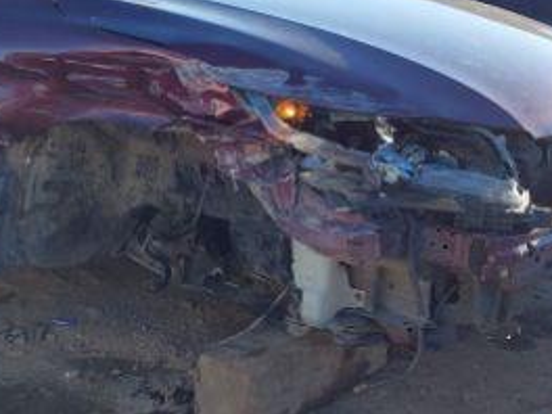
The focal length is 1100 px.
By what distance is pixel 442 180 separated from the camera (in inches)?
116

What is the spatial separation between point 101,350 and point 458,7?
1.81 m

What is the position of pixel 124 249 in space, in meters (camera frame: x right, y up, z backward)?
(-0.51, -0.15, -3.69)

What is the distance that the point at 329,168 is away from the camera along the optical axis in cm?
298

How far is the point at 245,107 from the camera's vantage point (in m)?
3.03

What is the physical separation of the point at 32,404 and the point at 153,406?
38 cm

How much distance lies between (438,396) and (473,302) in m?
0.63

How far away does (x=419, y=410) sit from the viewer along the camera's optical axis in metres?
3.55

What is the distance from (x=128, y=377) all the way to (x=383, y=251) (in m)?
1.13

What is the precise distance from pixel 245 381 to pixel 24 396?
770mm

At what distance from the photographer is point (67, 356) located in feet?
12.4

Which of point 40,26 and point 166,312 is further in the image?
point 166,312

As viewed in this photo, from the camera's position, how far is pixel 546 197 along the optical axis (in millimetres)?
3427

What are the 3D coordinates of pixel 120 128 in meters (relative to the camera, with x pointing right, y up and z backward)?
(-0.47, 0.24, -3.32)

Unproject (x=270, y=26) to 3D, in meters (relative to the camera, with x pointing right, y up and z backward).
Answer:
(-0.02, 0.53, -3.26)

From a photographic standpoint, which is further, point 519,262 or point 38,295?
point 38,295

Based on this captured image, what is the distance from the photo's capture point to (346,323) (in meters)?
3.18

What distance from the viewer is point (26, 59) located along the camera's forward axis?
333 cm

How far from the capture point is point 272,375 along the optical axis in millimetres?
3269

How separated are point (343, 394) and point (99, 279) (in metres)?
1.24

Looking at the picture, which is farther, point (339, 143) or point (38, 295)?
point (38, 295)
